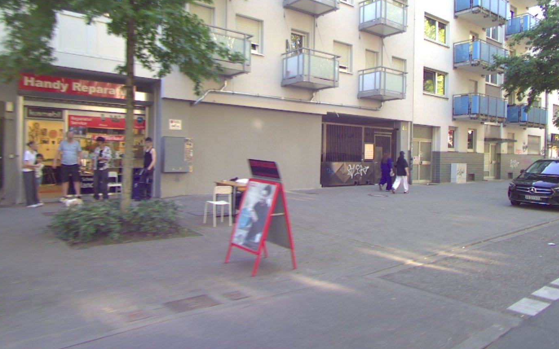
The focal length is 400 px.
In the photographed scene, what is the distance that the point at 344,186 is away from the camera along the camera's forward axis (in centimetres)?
1670

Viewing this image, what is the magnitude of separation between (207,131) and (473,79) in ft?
59.3

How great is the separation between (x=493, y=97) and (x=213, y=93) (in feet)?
55.3

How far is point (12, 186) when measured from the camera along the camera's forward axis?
1053 centimetres

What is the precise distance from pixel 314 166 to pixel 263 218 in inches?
286

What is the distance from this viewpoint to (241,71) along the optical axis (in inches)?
490

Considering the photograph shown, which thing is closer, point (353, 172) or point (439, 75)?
point (353, 172)

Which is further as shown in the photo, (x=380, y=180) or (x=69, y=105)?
(x=380, y=180)

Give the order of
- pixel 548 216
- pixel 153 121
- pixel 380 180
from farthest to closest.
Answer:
pixel 380 180
pixel 153 121
pixel 548 216

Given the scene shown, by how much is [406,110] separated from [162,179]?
484 inches

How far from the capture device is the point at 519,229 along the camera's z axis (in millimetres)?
8841

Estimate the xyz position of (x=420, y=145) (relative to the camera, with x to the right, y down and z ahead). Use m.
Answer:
(7.34, -1.46, 21.16)

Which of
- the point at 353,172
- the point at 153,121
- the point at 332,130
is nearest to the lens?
the point at 153,121

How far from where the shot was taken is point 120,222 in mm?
7168

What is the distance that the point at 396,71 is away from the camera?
16.6 meters

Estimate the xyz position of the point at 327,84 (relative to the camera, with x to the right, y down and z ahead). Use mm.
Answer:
(1855, -3405, 15726)

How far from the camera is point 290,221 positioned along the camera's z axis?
8.74m

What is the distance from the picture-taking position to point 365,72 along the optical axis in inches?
661

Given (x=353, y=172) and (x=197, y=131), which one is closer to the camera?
(x=197, y=131)

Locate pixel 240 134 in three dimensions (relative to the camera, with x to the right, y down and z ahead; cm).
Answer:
(-134, -132, 1373)

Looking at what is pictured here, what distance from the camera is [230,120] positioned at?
13.5 meters

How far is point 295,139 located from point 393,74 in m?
5.04

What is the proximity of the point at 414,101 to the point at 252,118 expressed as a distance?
949cm
